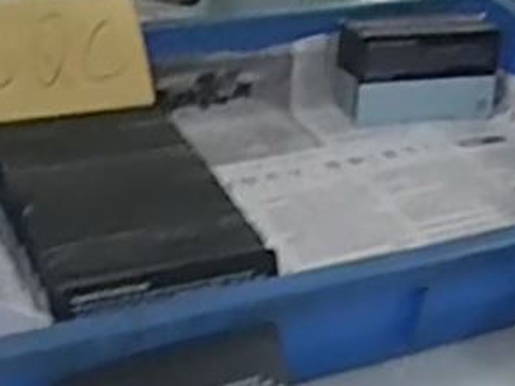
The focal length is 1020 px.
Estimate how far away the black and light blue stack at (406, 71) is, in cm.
60.0
